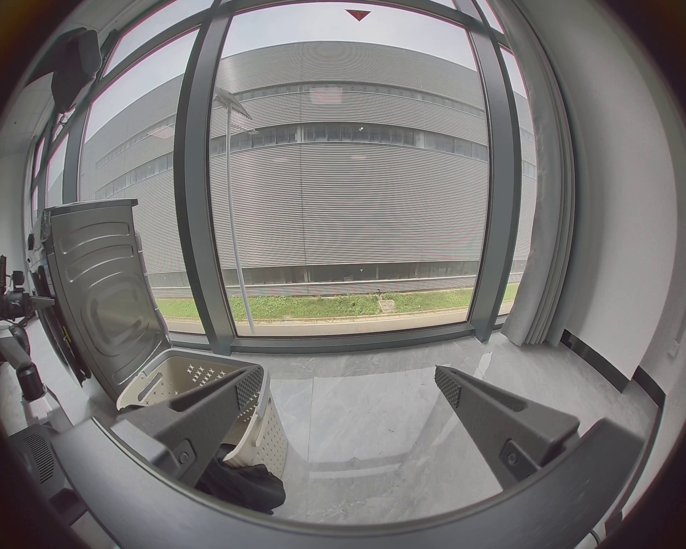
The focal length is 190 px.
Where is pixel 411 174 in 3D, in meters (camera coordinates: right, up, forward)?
(0.307, 0.452, 0.747)

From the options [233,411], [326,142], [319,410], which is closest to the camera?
[233,411]

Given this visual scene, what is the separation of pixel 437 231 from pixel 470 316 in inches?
23.69

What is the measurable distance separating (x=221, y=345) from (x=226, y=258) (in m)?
0.432

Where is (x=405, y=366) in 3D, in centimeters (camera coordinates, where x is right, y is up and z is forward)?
(29.9, -44.1, 81.6)

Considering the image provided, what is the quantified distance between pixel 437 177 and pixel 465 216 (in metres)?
0.252

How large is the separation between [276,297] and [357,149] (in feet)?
2.558

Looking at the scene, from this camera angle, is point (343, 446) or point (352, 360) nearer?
point (343, 446)

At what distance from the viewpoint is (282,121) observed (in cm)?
62.6

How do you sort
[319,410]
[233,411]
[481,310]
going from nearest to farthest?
1. [233,411]
2. [319,410]
3. [481,310]

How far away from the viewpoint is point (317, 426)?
54.3 centimetres

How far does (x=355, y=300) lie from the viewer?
0.927 meters

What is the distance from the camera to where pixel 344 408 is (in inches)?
24.23

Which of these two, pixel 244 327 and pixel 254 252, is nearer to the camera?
pixel 254 252

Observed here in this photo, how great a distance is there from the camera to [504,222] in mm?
723

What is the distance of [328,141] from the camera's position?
0.676 m

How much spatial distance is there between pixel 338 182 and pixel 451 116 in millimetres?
673

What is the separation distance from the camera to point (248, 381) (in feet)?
0.301

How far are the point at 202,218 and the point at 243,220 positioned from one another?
18.9 cm

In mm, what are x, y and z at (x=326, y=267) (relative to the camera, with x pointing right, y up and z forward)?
(-78, 34, 861)

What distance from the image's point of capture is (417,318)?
3.280ft

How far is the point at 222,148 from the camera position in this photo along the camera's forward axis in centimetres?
63.9
